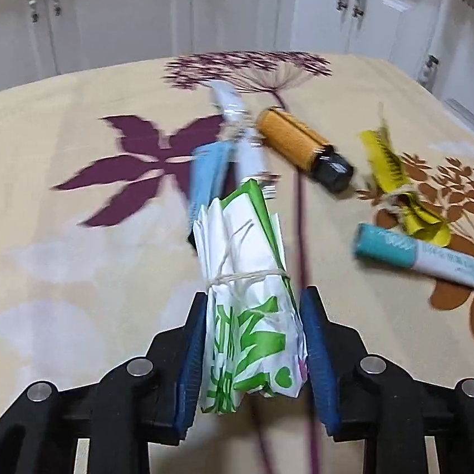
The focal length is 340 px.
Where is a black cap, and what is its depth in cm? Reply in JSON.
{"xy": [332, 171], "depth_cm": 18.9}
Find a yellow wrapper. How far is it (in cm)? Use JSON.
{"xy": [421, 223], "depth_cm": 16.8}
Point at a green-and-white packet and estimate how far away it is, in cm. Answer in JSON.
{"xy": [255, 347], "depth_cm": 9.3}
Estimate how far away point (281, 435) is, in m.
0.11
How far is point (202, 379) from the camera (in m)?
0.09
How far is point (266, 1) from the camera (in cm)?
94.7
